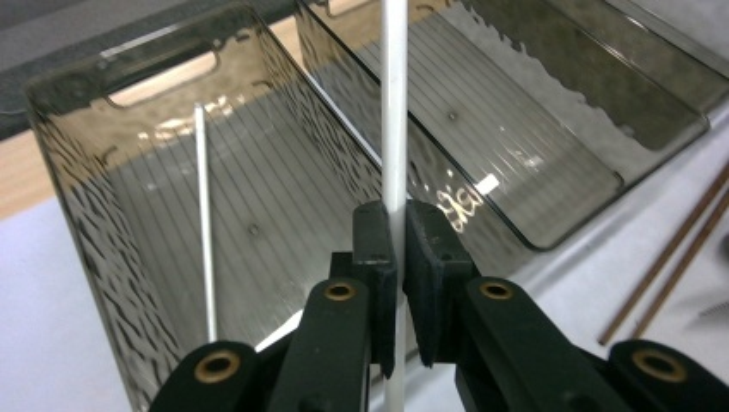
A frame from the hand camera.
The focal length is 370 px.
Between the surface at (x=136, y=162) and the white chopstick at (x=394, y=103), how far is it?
Close to 0.275 m.

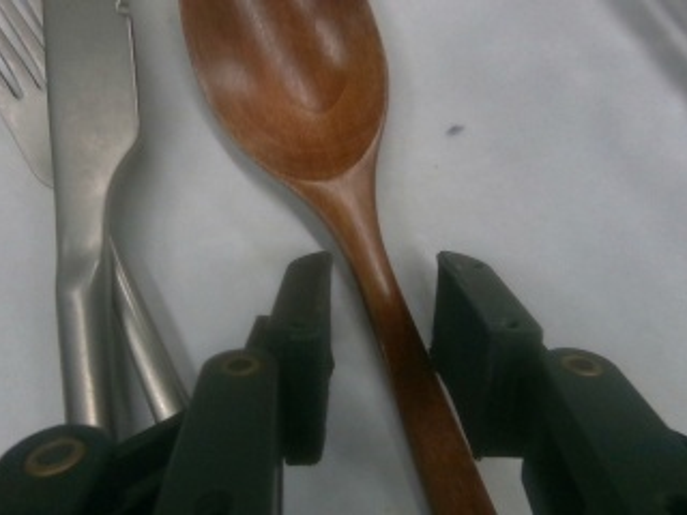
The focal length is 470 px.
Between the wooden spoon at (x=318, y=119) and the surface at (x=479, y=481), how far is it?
Close to 0.080 m.

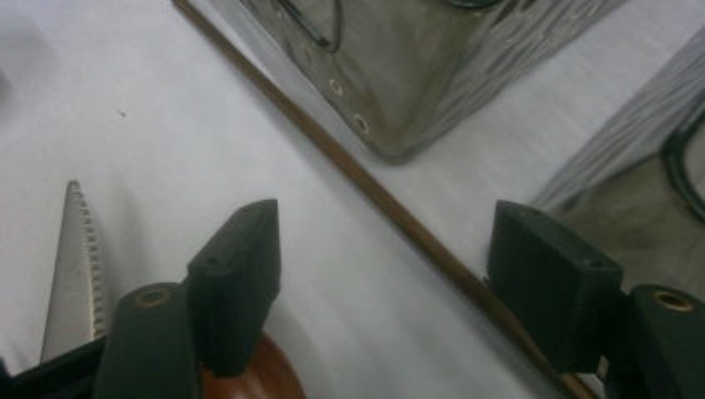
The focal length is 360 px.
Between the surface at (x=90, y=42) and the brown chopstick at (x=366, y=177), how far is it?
Close to 0.128 m.

